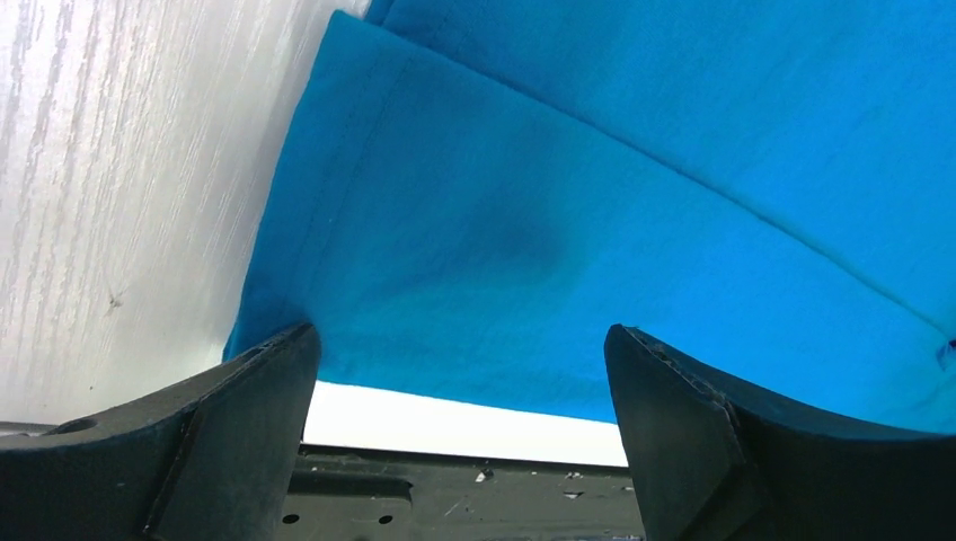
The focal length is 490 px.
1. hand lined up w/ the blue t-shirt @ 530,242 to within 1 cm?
no
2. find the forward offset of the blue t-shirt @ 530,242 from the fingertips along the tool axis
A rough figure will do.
approximately 3 cm
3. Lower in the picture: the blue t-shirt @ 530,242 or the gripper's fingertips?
the gripper's fingertips
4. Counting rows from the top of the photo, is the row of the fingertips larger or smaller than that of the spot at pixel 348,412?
smaller
